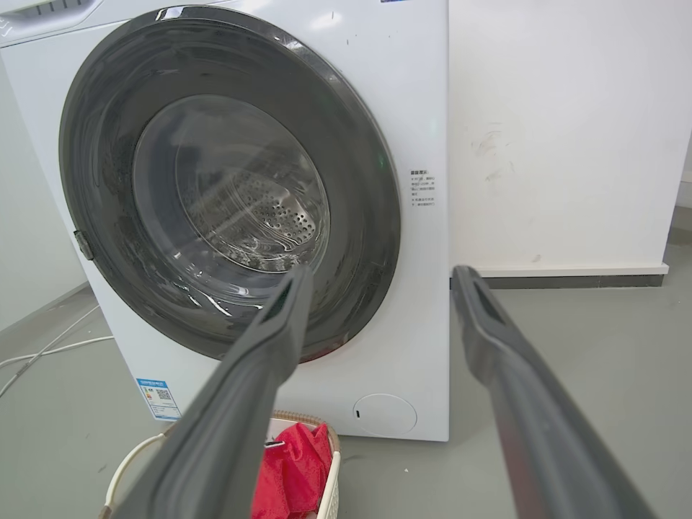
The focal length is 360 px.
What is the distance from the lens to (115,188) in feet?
1.741

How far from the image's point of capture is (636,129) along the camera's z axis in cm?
83.9

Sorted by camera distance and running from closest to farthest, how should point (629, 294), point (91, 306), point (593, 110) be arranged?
point (593, 110)
point (629, 294)
point (91, 306)

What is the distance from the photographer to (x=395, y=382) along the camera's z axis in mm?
590

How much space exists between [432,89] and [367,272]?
22.8 cm

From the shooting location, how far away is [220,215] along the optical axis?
0.574m

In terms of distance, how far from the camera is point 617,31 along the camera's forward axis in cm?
76.4

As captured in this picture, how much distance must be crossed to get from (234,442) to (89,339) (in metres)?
1.396

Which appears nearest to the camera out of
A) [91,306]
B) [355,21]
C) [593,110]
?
[355,21]

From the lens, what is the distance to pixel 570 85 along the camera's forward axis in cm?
83.5

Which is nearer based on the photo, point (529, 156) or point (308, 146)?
point (308, 146)

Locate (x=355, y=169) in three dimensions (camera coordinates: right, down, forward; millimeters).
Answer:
(10, -103, 406)

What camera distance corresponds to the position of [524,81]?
2.813ft

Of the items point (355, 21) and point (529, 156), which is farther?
point (529, 156)

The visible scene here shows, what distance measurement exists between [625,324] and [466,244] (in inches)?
18.52

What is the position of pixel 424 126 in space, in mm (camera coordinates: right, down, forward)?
(90, -155, 406)

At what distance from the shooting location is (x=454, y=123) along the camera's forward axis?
94.1 centimetres

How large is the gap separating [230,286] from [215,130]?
246mm

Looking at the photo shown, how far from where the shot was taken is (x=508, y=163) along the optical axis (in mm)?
950

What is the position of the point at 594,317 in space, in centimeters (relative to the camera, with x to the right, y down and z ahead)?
(67.9, 15.9, 91.9)

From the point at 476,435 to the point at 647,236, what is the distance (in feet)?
2.597

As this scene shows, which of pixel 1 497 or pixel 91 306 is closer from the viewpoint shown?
pixel 1 497

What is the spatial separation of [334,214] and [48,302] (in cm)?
131.8
